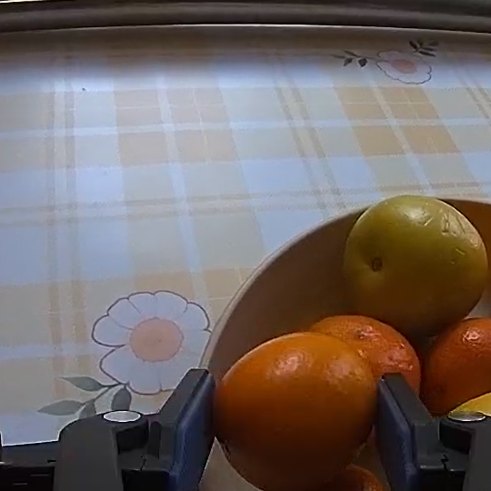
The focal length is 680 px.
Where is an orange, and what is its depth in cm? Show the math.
Pixel: (295, 405)
Edges: (231, 463), (360, 356)
Size in the image = sqrt((360 - 231)^2 + (463 - 356)^2) = 168 px
Actual size: about 3.4 cm
Distance from the camera = focal length * actual size / size in the image = 680 * 3.4 / 168 = 13.8 cm
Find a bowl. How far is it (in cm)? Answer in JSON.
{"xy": [295, 285], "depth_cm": 21.1}
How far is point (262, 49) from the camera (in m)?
0.33
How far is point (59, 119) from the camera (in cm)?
27.2
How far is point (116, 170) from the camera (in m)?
0.26
